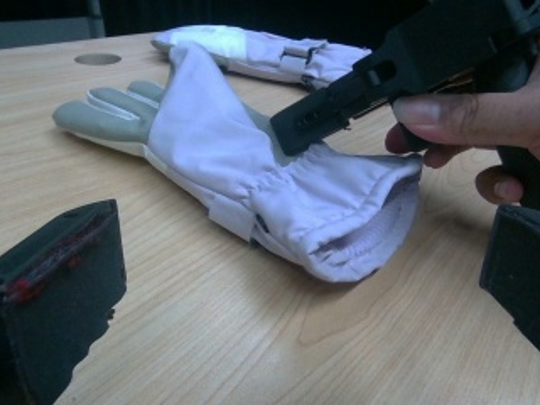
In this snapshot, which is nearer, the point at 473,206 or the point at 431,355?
the point at 431,355

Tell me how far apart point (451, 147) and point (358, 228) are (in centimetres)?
7.4

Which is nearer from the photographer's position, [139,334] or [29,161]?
[139,334]

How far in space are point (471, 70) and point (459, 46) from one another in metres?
0.024

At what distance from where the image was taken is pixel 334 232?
0.502ft

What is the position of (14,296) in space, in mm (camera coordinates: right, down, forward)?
(-40, 15, 56)

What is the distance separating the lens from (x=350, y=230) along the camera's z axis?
0.518 ft

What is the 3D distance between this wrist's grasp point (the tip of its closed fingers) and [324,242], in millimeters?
41

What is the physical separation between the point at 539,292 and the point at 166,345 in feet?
0.396

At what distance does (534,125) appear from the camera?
14.1 cm

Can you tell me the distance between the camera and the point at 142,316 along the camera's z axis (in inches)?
5.87

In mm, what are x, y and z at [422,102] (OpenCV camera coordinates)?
(69, -45, 164)

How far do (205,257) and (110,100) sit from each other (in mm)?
146

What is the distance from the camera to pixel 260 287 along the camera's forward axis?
16.8 centimetres

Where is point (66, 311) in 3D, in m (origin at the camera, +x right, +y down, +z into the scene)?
(-0.039, 0.021, 0.069)

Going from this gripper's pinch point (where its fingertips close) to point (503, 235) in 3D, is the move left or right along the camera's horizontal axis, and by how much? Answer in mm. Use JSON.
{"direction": "right", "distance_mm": 43}

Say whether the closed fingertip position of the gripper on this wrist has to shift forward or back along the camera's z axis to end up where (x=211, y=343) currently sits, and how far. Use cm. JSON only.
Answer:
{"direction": "forward", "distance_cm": 2.9}

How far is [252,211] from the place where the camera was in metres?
0.172

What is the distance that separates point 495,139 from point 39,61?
443mm

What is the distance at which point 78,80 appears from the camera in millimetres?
361

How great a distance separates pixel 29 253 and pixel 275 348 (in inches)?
4.05

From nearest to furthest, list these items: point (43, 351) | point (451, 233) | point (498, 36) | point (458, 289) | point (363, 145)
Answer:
point (43, 351), point (498, 36), point (458, 289), point (451, 233), point (363, 145)

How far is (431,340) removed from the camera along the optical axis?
0.503ft

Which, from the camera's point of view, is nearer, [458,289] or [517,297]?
[517,297]

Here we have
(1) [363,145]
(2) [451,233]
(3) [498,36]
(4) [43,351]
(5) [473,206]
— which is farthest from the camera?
(1) [363,145]

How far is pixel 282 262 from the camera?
0.182 metres

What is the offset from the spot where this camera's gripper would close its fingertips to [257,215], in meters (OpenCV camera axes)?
(-0.015, -0.002, 0.057)
